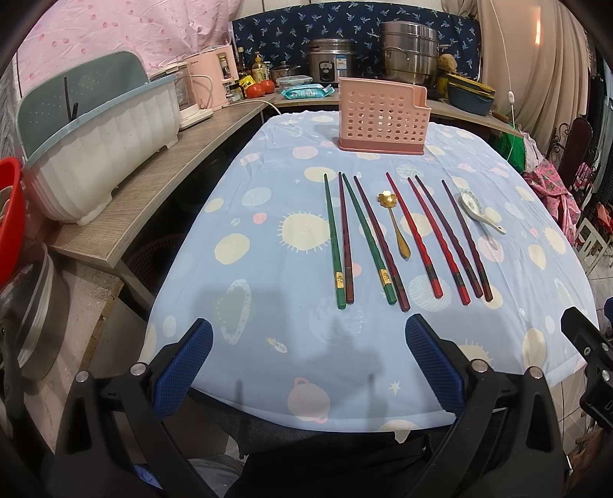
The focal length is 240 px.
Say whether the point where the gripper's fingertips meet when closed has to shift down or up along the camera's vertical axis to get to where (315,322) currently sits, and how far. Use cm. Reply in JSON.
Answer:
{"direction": "down", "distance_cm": 3.3}

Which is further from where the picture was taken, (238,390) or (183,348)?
(238,390)

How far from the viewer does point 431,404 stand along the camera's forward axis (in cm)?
14.6

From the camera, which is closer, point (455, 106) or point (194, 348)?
point (194, 348)

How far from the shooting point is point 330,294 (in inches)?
9.04

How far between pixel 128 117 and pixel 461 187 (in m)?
0.628

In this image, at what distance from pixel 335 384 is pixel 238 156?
46.2 cm

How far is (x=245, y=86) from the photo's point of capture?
0.954m

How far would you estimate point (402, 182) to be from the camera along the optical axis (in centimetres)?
35.6

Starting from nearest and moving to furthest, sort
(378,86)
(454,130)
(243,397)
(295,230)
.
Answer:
(243,397) → (295,230) → (378,86) → (454,130)

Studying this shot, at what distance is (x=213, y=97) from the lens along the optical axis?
0.667 m

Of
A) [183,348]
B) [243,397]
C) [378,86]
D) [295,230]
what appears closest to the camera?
[183,348]

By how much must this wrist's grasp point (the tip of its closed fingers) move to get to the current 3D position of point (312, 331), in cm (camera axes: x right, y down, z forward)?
(0.5, 4.0, 7.3)

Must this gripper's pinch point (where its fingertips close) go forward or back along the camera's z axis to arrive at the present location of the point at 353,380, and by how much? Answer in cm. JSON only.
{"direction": "forward", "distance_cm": 4.0}

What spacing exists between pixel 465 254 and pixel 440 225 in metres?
0.057

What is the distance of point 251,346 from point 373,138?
0.417 metres

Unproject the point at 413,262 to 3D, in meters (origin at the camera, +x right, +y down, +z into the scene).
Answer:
(0.120, 0.016, 0.248)

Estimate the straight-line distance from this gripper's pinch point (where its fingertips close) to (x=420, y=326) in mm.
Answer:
64

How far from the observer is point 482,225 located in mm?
280

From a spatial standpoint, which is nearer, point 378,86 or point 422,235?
point 422,235

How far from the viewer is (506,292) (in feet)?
0.667

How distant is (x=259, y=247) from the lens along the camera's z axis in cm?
27.8

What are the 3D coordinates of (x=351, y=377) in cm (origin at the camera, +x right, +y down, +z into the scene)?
(3.7, 10.8, 17.3)

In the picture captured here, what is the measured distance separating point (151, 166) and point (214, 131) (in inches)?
7.22

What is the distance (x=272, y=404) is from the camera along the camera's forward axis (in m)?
0.164

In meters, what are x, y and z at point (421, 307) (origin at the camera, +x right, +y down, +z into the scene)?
(0.113, 0.059, 0.210)

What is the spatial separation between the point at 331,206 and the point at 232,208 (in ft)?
0.474
